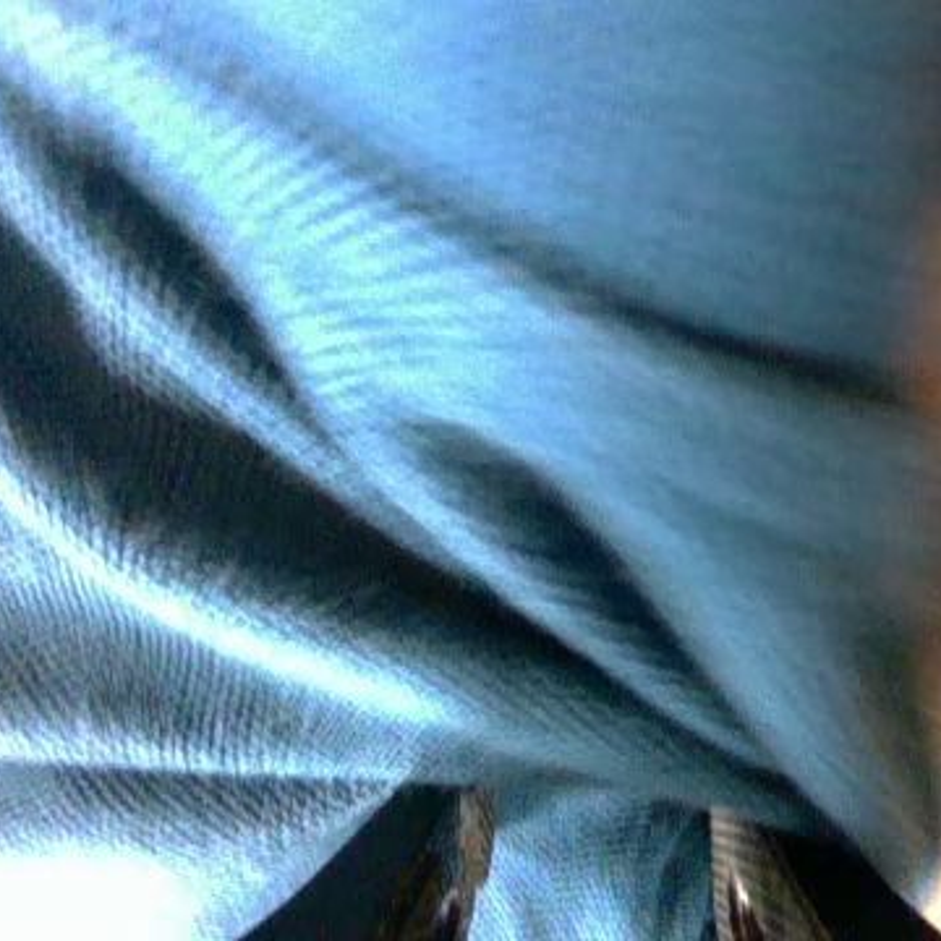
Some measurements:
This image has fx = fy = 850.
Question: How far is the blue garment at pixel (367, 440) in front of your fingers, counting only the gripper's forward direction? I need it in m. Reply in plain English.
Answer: The gripper's remaining advance to be level with the blue garment at pixel (367, 440) is 0.02 meters.

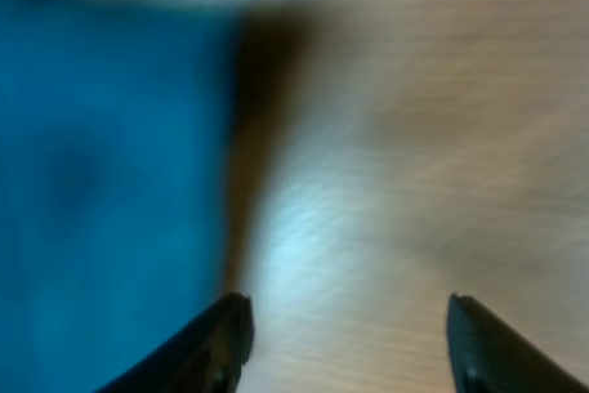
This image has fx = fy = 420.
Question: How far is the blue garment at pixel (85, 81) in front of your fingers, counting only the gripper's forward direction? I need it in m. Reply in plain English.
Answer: The gripper's remaining advance to be level with the blue garment at pixel (85, 81) is 0.06 meters.

